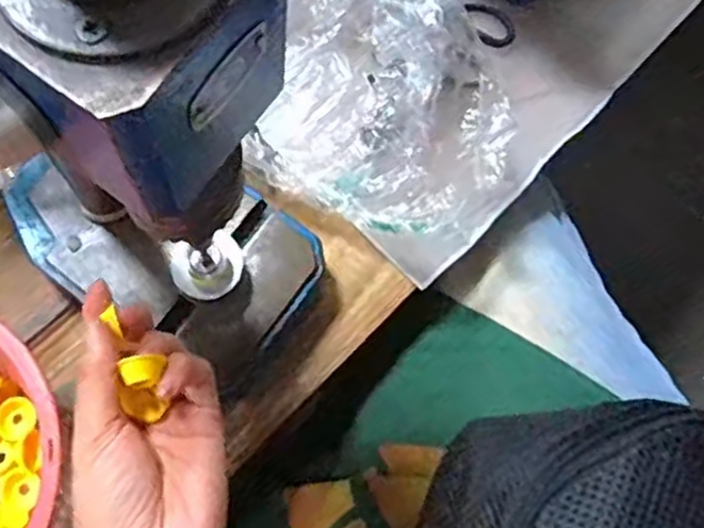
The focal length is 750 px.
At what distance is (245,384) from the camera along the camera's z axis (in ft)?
1.58

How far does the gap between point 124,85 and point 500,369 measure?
1.359 feet

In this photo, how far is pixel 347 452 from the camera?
51.8cm

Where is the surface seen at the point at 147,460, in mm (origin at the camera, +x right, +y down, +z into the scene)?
(-93, 86, 348)

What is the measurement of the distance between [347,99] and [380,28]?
0.06 meters

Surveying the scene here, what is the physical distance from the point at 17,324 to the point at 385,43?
1.048ft

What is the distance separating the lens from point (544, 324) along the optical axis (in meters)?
0.54

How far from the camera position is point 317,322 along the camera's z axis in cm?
50.9

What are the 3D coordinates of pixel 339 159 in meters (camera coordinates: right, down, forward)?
(-0.010, -0.076, 0.529)

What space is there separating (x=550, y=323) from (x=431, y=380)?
9.2 centimetres

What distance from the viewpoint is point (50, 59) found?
146 millimetres

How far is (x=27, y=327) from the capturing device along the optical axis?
51.0 centimetres

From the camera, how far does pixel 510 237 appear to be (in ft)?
1.88

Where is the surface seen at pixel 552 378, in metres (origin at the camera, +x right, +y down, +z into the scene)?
(0.125, 0.069, 0.518)

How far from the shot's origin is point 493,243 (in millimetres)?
565

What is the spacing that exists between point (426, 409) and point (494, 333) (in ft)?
0.25

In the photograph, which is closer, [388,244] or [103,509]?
[103,509]

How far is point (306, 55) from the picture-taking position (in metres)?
0.54
